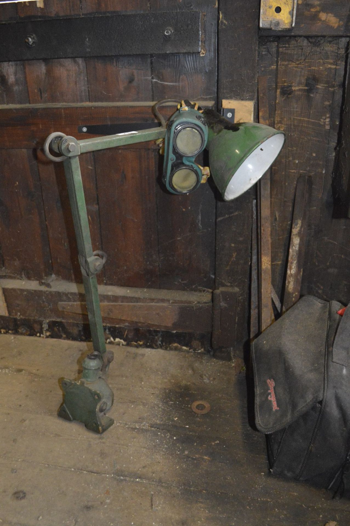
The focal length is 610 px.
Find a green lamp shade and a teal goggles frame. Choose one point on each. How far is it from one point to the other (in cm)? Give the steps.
Green lamp shade: at (240, 154), depth: about 109.6 cm
Teal goggles frame: at (184, 150), depth: about 116.2 cm
Offset in the image plane: about 10.3 cm
Depth offset = 116.2 - 109.6 = 6.6 cm
Straight-line distance = sqrt(offset in the image plane^2 + depth offset^2) = sqrt(10.3^2 + 6.6^2) = 12.2 cm
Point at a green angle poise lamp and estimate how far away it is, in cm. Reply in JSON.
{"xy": [178, 177], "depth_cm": 120.0}
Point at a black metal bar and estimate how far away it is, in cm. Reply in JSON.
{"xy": [114, 128], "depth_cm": 141.9}
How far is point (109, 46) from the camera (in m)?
1.357
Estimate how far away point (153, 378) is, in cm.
152.4
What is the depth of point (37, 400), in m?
1.459
